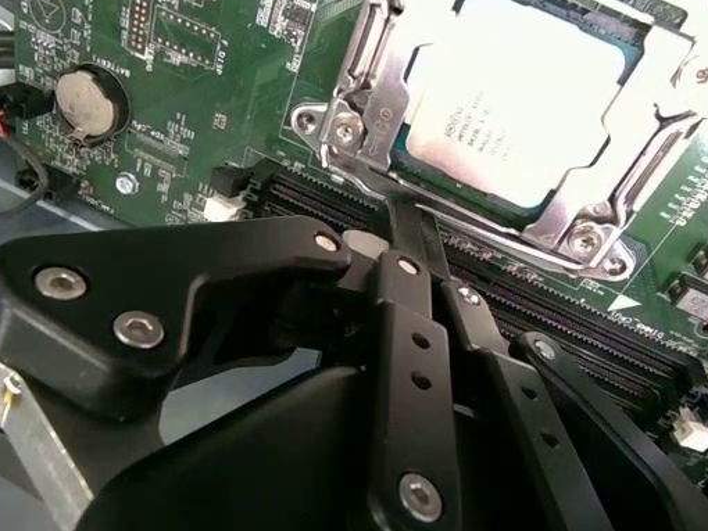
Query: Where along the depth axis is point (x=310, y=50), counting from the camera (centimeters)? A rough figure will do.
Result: 14 cm
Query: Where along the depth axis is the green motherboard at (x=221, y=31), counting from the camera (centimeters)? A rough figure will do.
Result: 15 cm
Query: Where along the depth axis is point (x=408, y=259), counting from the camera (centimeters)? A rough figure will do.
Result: 12 cm
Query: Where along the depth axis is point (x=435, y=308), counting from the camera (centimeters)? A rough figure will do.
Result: 12 cm
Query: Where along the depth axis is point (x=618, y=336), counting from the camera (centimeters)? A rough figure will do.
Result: 16 cm
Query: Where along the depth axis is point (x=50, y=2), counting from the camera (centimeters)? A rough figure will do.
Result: 16 cm
